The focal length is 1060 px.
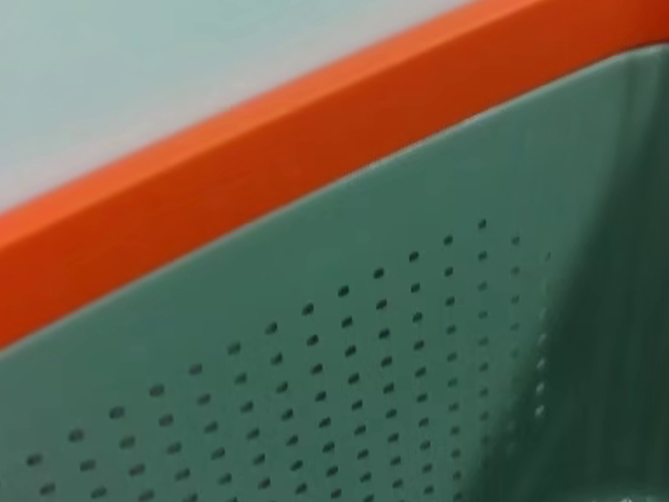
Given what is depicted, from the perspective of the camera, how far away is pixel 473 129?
0.245 meters

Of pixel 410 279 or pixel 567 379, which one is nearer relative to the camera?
pixel 410 279

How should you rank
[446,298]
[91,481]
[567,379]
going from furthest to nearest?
1. [567,379]
2. [446,298]
3. [91,481]

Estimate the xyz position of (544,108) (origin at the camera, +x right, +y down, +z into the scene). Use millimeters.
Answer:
(49, -33, 255)

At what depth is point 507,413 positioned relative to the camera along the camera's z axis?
0.314 metres

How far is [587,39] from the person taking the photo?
9.89 inches

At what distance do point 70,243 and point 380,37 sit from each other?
0.081 metres

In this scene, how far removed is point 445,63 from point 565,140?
4.7 cm

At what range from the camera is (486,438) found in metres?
0.315

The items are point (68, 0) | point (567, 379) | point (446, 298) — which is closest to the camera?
point (68, 0)

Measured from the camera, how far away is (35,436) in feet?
0.706

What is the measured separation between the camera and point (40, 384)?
0.209 meters

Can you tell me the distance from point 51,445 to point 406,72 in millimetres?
108

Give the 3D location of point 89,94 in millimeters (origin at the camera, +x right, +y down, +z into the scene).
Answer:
(-46, -29, 198)

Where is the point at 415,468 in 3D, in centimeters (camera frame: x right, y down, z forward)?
(2.3, 6.2, 30.2)

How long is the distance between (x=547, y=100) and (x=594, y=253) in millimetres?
55

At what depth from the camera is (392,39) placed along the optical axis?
9.12 inches

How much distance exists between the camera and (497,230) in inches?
10.52

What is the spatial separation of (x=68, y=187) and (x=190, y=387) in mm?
57

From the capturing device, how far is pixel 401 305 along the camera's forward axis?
26.2 centimetres

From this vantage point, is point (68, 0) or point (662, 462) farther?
point (662, 462)

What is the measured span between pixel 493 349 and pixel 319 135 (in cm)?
10.0

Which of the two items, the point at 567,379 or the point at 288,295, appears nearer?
the point at 288,295
